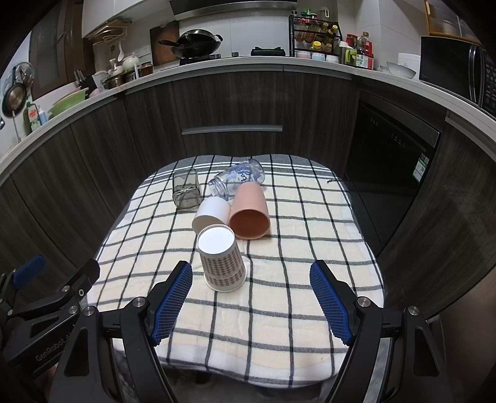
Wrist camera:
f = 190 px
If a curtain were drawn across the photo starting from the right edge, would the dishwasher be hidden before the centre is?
Yes
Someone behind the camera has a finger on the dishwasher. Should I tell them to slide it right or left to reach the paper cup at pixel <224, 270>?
Left
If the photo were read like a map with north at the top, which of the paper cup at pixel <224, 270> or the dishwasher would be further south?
The paper cup
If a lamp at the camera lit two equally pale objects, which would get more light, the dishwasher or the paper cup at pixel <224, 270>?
The paper cup
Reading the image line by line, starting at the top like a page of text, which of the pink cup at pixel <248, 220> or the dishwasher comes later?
The pink cup
